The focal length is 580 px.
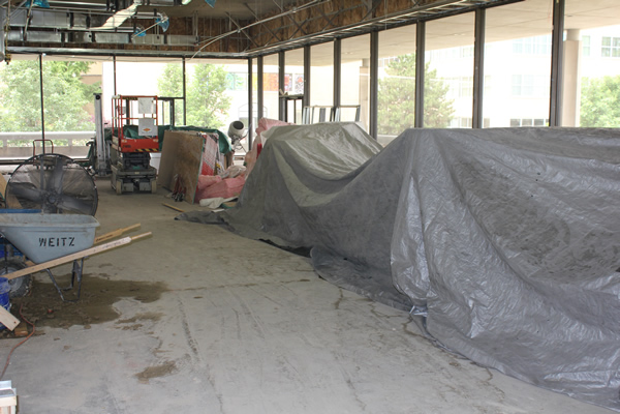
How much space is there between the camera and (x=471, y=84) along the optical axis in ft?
29.4

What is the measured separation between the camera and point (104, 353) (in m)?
3.62

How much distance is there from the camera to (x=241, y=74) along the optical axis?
32906mm

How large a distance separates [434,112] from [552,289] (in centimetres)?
676

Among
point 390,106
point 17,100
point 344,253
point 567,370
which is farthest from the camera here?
point 17,100

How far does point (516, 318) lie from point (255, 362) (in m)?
1.59

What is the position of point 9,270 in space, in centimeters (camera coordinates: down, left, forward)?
(50, 237, 461)

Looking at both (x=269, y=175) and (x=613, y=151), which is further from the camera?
(x=269, y=175)

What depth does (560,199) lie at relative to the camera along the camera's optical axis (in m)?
3.46

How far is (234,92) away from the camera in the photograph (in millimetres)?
32875

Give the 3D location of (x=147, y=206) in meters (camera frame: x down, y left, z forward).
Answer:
(-0.01, 2.77, 9.90)

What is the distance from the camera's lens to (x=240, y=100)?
33344mm

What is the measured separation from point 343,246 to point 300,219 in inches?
42.5

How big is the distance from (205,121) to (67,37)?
17907 millimetres

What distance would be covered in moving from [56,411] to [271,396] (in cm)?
107

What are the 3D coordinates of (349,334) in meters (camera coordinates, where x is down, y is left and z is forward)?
(0.88, -0.27, 4.02)

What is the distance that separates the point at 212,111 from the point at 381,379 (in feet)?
99.7

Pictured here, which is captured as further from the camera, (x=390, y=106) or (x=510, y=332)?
(x=390, y=106)

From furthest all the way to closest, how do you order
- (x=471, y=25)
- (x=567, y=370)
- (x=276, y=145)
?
(x=471, y=25), (x=276, y=145), (x=567, y=370)

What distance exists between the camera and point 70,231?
4.30 m

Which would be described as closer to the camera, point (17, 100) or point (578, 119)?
point (578, 119)

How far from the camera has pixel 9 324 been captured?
376 cm

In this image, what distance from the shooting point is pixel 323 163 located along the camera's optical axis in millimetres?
6664
